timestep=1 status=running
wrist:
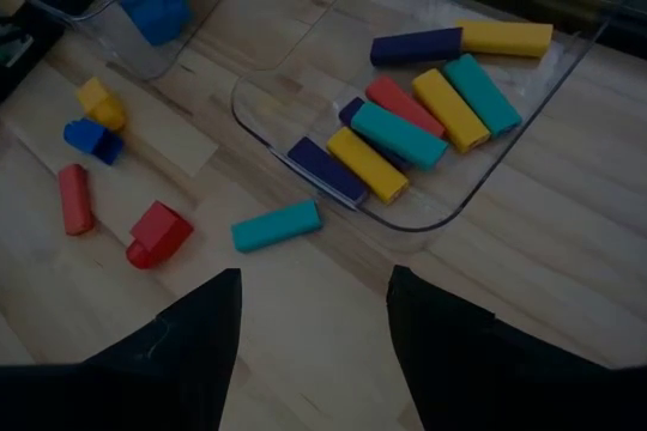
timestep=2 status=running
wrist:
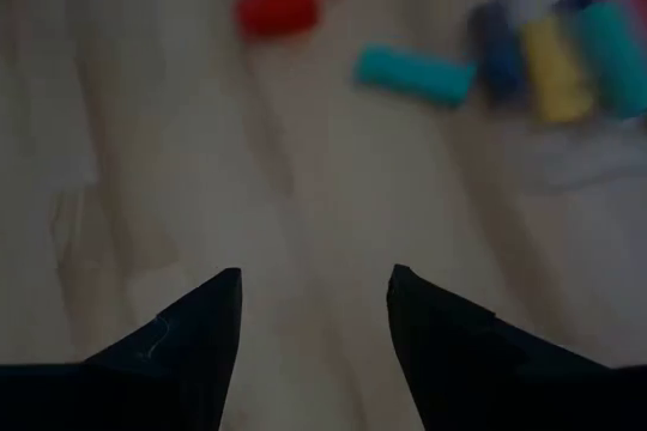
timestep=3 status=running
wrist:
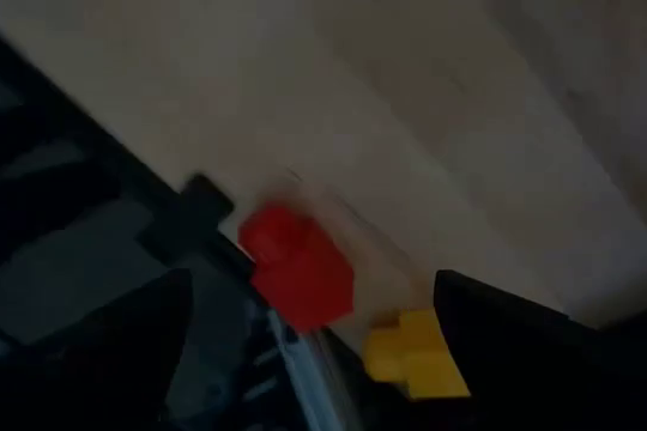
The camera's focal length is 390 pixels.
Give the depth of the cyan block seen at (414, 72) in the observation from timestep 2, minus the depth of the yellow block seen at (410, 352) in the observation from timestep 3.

8.1 cm.

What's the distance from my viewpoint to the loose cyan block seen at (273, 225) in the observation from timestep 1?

32.9 cm.

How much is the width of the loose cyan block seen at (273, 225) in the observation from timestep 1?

2.7 cm.

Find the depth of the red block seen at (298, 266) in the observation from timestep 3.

17.0 cm.

